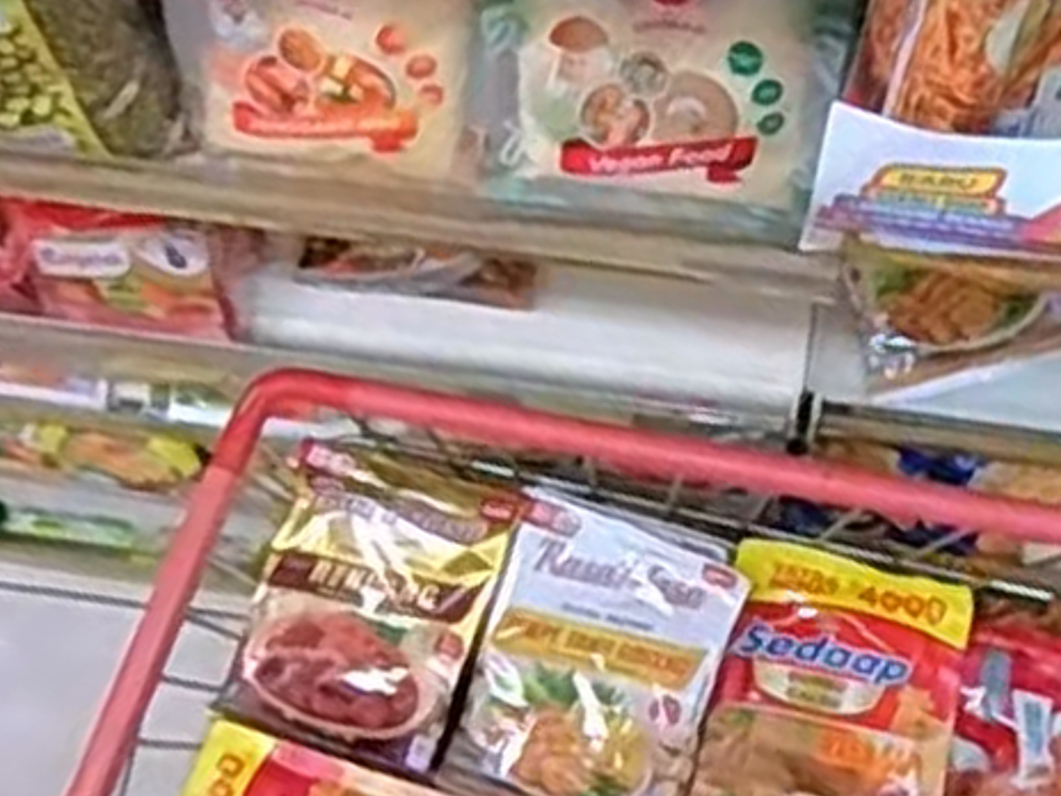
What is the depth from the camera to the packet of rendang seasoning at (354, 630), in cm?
68.7
